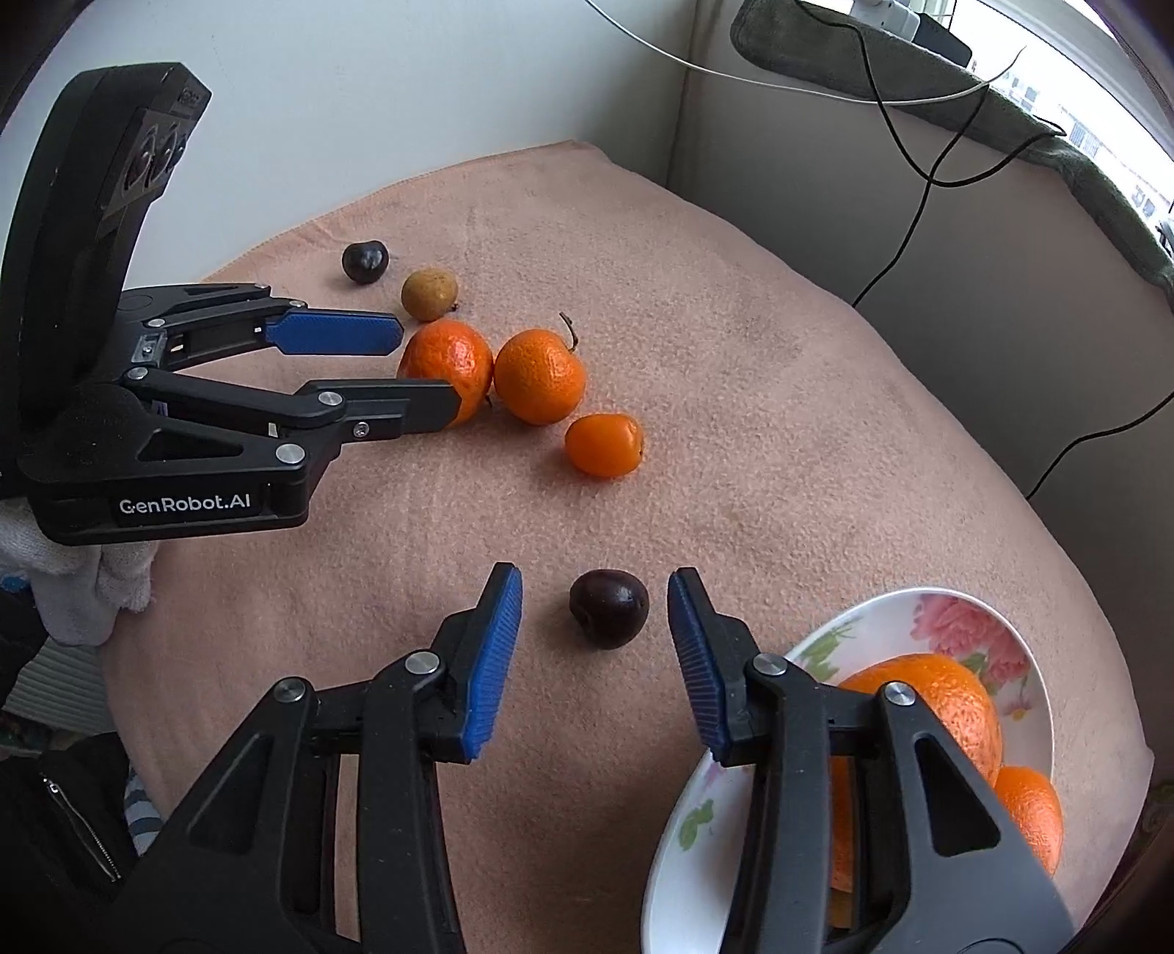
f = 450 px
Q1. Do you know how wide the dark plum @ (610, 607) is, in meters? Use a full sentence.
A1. The breadth of the dark plum @ (610, 607) is about 0.023 m.

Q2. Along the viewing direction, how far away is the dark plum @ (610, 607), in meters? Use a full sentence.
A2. The dark plum @ (610, 607) appears at a camera distance of 0.127 m.

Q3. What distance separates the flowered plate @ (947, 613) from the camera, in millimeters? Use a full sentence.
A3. The distance between the lens and the flowered plate @ (947, 613) is 116 mm.

